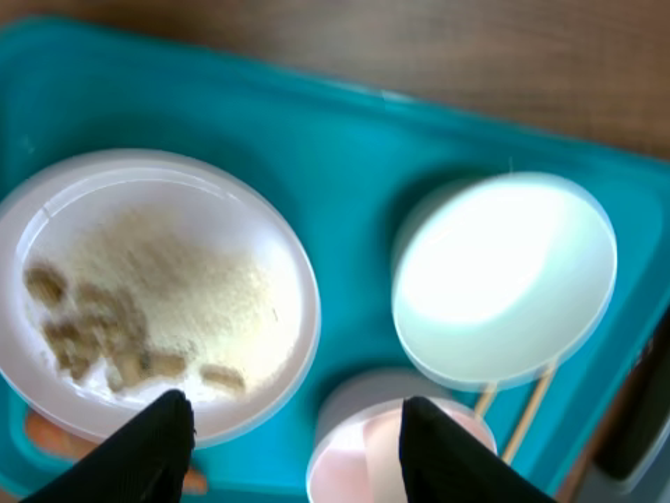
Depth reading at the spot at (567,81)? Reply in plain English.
I'd say 25.6 cm.
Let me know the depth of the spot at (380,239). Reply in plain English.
27.0 cm, roughly.
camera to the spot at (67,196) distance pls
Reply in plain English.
The camera is 22.4 cm from the spot at (67,196).
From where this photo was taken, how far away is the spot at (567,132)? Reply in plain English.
I'd estimate 26.7 cm.
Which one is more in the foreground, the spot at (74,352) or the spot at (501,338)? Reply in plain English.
The spot at (74,352), I think.
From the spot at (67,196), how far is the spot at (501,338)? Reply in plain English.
Roughly 26.1 cm in a straight line.
